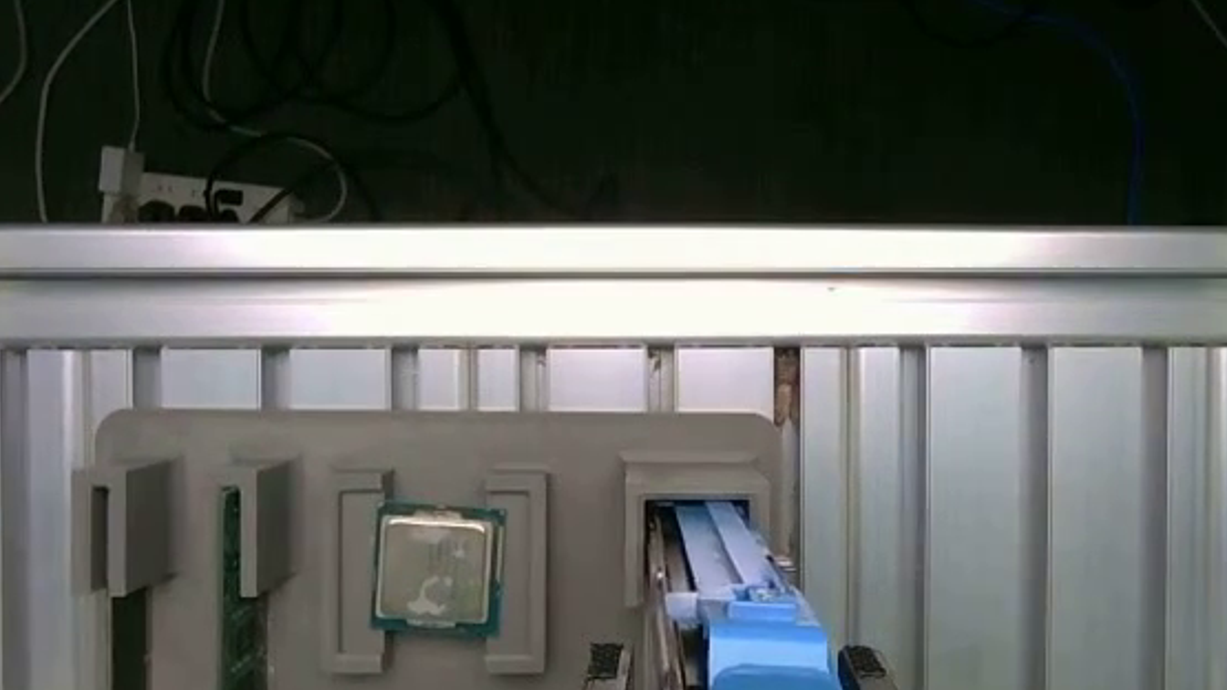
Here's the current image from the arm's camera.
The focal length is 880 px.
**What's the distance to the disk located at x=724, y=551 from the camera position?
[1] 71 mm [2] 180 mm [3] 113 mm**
[2] 180 mm

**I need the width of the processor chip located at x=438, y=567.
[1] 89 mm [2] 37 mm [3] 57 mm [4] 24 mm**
[2] 37 mm

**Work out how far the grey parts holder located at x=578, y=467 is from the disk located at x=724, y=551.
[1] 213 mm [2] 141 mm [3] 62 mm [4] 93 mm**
[4] 93 mm

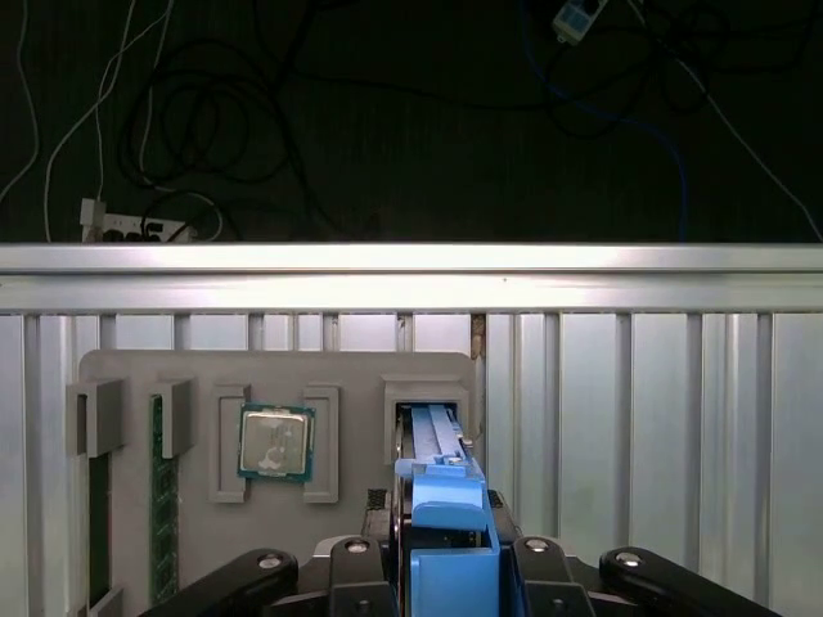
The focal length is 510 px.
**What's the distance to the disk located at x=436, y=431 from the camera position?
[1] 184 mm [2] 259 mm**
[1] 184 mm

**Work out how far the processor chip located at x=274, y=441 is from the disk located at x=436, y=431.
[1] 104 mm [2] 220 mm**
[1] 104 mm

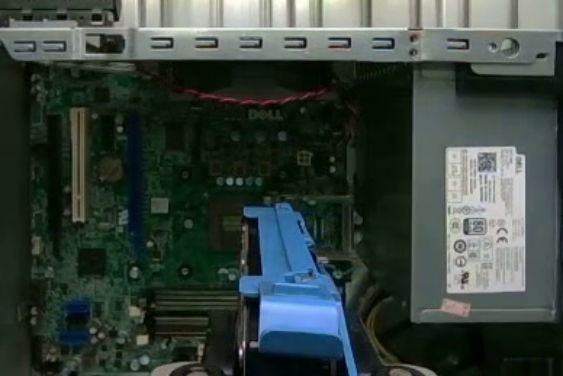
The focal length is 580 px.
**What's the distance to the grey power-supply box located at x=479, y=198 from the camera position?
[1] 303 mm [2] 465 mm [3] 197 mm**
[1] 303 mm

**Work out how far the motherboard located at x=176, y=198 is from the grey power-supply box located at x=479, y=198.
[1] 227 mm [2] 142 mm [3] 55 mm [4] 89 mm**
[1] 227 mm

